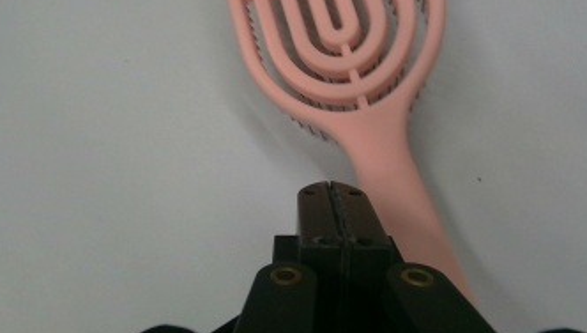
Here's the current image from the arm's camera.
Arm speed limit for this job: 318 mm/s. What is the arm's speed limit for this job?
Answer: 318 mm/s
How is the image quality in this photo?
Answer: The picture is a little soft and dim, but the main shapes are easy to make out.
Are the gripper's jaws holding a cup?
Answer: No, there is no cup in the jaws.
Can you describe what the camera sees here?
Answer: A pink hairbrush with an openwork, looping head lies on a plain light grey surface, with its bristles facing down. A dark gripper with closed jaws reaches in from the bottom of the view, next to the brush's handle.
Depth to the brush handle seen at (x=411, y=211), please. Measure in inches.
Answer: 4.5 inches
